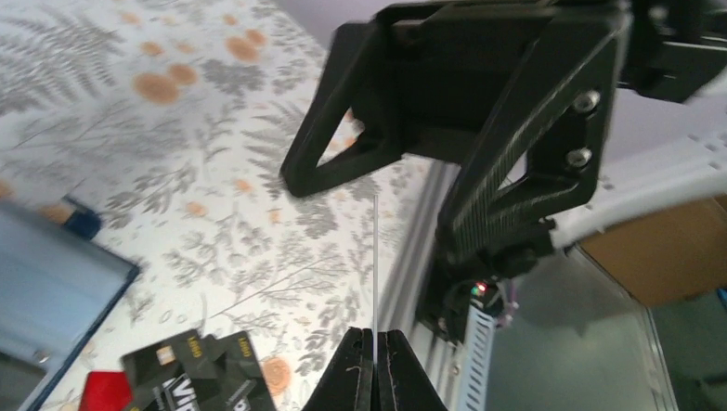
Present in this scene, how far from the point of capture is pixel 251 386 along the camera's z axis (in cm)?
31.4

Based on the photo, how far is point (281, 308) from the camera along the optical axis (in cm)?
36.5

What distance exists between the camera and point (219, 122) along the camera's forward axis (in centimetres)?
43.3

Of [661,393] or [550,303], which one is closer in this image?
[550,303]

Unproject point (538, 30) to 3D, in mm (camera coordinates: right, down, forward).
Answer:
(56, -56, 127)

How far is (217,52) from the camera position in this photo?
1.597 ft

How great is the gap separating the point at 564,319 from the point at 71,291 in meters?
0.650

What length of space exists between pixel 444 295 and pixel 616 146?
428 mm

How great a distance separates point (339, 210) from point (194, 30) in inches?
10.96

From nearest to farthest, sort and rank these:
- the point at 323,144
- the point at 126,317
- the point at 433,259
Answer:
1. the point at 323,144
2. the point at 126,317
3. the point at 433,259

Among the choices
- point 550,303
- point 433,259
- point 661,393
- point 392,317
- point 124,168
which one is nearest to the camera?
point 124,168

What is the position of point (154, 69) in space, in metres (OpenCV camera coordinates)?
(-0.217, -0.142, 0.417)

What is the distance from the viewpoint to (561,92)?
109mm

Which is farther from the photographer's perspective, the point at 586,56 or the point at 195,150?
the point at 195,150

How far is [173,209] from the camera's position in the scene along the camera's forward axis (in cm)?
35.2

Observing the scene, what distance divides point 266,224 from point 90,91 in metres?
0.197

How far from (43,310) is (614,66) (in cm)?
32.9

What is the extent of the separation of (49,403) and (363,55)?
10.79 inches

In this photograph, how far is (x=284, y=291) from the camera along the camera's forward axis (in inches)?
14.78

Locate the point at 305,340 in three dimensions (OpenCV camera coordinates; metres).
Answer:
(-0.052, 0.121, 0.362)

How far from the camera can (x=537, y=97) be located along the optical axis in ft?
0.360

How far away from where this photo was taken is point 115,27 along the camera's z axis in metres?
0.415

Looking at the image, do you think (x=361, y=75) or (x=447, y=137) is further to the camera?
(x=447, y=137)
